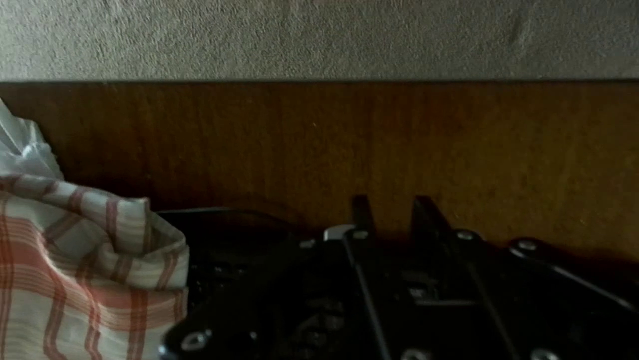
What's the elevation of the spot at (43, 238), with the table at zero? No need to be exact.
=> 8 centimeters
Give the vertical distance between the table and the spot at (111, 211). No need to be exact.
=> 5 centimeters
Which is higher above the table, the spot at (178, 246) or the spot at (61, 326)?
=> the spot at (61, 326)
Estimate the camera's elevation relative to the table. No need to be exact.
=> 23 centimeters
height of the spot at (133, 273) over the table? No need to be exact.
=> 7 centimeters
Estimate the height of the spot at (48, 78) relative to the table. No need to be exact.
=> 0 centimeters
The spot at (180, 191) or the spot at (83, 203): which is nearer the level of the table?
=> the spot at (180, 191)
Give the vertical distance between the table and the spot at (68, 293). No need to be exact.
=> 8 centimeters
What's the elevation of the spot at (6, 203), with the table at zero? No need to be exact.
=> 8 centimeters
